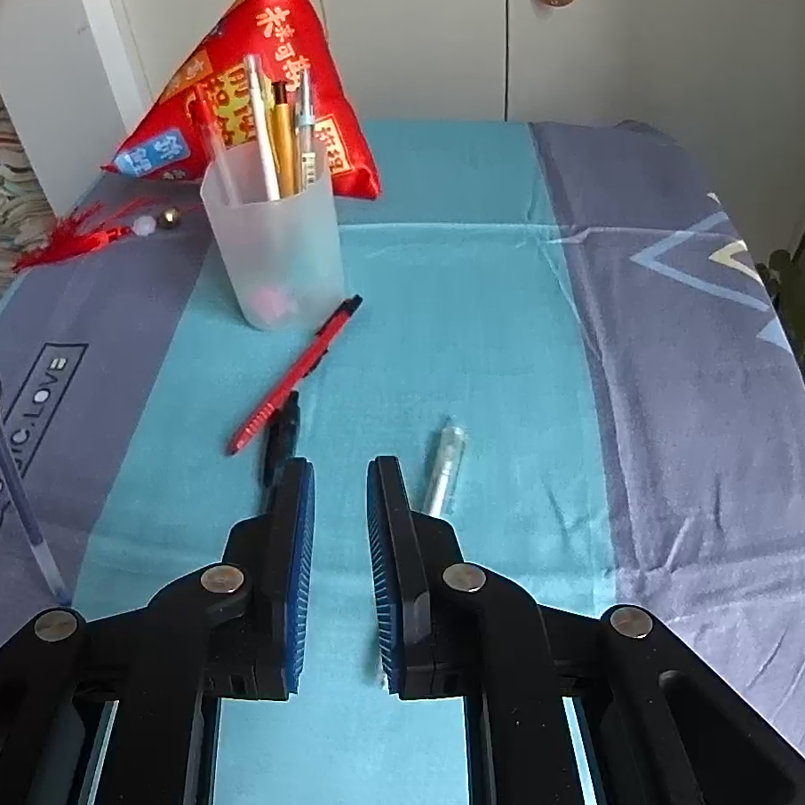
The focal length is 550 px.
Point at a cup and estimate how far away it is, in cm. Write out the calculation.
Pixel: (281, 251)
Edge pixels: (217, 243), (336, 226)
Span in the image = √((336 − 217)² + (243 − 226)²) = 120 px
True span ≈ 6.5 cm
Distance from the camera = focal length × true span ÷ span in the image = 550 × 6.5 ÷ 120 = 29.8 cm
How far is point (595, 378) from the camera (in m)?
0.274
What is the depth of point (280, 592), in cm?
7.5
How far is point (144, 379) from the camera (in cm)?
31.5
